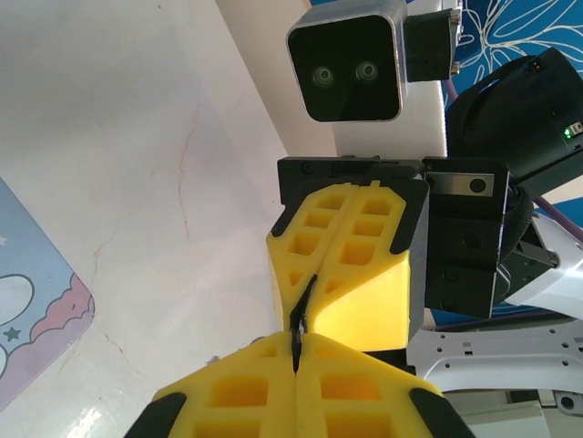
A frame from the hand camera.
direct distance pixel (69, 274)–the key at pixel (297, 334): 14.7 cm
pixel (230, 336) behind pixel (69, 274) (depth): 20.5 cm
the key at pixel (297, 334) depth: 8.8 cm
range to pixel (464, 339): 41.5 cm
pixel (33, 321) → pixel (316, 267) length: 13.8 cm
